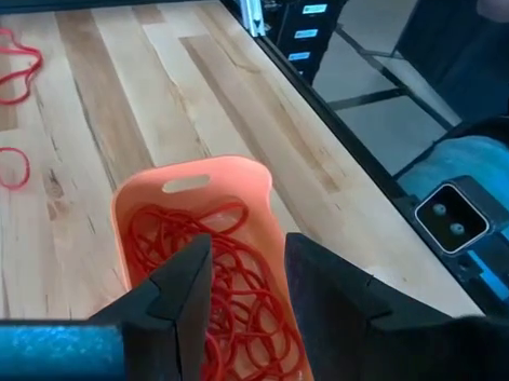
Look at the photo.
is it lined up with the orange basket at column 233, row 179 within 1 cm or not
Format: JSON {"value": false}
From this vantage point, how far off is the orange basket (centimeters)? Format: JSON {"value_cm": 24.3}
